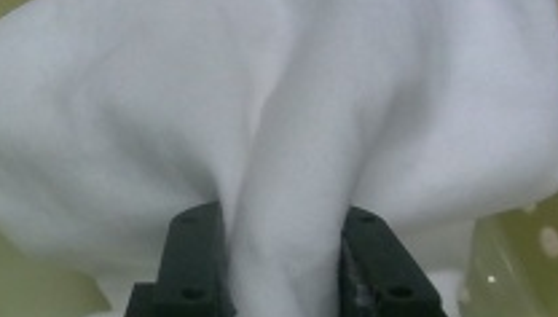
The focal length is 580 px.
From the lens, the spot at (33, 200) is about 135mm away.
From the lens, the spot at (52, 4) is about 132mm away.
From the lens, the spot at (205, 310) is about 74mm away.
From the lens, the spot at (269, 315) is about 90mm away.
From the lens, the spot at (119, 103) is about 116mm away.
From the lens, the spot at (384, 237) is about 94mm away.
